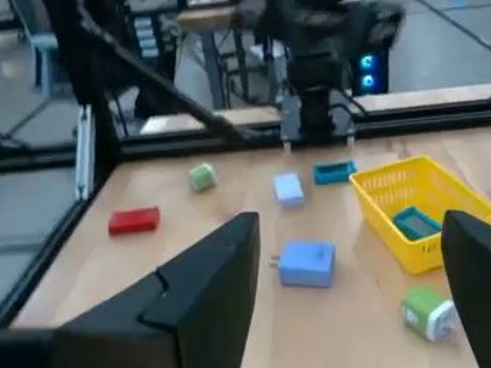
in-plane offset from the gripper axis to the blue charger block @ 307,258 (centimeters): 2 to the left and 23 down
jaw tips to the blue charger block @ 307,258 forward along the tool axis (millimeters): 334
